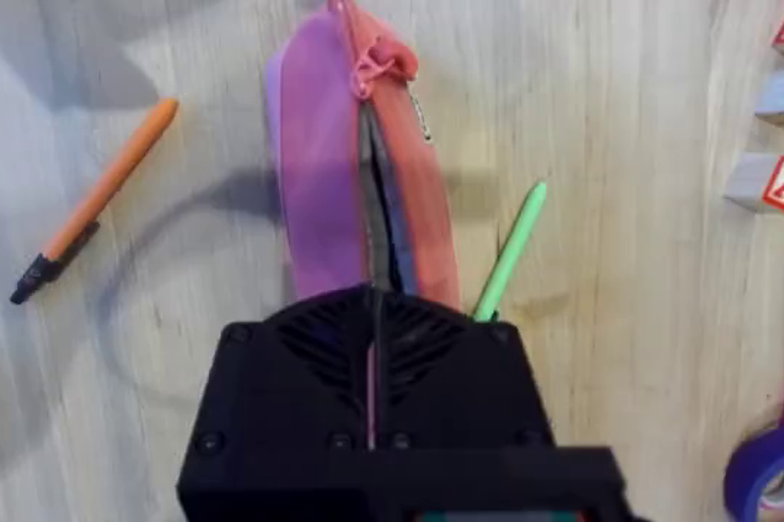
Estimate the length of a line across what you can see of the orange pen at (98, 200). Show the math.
Real size ≈ 14.6 cm
Edge pixels: (18, 303), (177, 101)
Apparent size = √((177 - 18)² + (303 - 101)²) = 257 px
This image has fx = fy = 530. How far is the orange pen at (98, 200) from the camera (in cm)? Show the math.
Depth = focal length × real size / apparent size = 530 × 14.6 / 257 = 30.1 cm
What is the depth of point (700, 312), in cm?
35.7
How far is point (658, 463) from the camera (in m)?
0.374
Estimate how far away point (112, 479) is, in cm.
33.4
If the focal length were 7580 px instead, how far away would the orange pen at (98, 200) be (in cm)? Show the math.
Depth = focal length × real size / apparent size = 7580 × 14.6 / 257 = 430.6 cm
